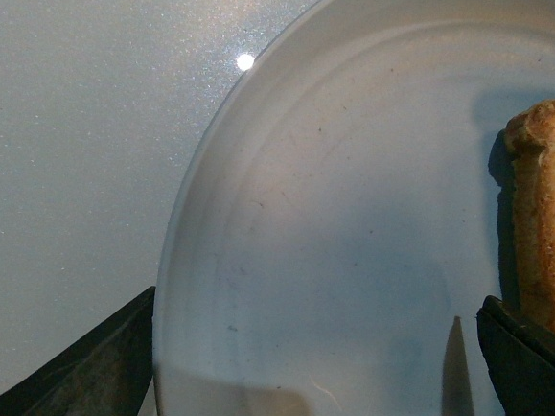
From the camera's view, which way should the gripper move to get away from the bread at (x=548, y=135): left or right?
Left
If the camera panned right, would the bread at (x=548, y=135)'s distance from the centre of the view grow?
No
